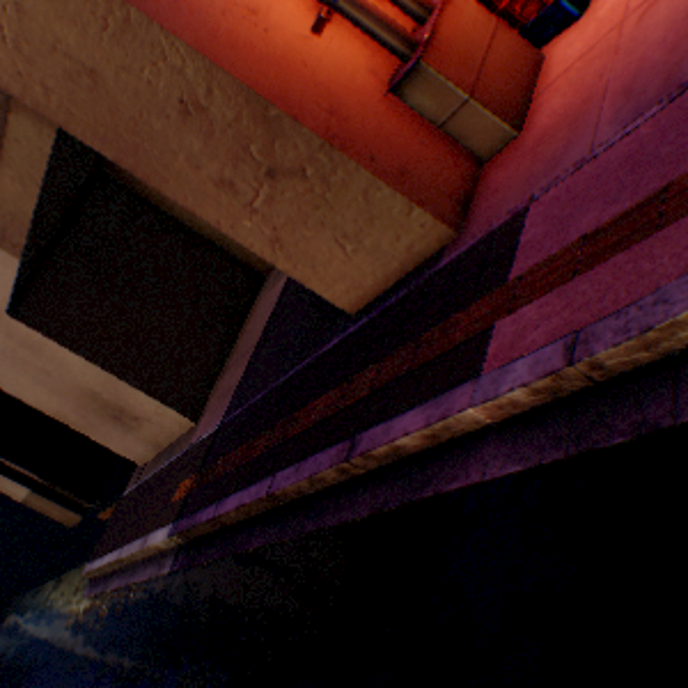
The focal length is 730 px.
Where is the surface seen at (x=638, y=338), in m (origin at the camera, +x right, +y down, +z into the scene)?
(1.26, 0.00, 3.48)

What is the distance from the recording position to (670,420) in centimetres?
329

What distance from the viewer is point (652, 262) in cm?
369

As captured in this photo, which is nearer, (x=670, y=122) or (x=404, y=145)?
(x=670, y=122)

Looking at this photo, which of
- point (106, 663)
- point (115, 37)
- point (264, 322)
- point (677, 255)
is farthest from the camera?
point (264, 322)

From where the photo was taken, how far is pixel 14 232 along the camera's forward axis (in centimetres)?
849

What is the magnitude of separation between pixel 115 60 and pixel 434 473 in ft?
12.8

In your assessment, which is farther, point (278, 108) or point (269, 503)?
point (269, 503)

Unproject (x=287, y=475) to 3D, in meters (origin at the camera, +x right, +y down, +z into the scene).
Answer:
(-0.52, 1.16, 6.28)

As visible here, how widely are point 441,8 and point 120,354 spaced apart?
6.93 m

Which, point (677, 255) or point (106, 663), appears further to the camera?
point (106, 663)

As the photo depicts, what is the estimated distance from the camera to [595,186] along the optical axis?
4599 millimetres

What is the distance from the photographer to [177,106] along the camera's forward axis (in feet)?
19.1

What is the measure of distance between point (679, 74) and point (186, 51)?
3158 millimetres

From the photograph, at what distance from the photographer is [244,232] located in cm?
679

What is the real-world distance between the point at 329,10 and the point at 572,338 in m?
3.46

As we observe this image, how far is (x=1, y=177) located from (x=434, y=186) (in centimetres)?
473

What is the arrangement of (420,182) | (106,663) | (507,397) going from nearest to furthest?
(507,397) → (420,182) → (106,663)

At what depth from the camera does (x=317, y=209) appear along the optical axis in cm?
628

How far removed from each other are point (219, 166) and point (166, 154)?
1.62 feet

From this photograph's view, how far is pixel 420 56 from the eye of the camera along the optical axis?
5916 millimetres

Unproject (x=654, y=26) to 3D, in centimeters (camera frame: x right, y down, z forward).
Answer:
(190, -197, 518)

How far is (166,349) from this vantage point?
11.4 meters
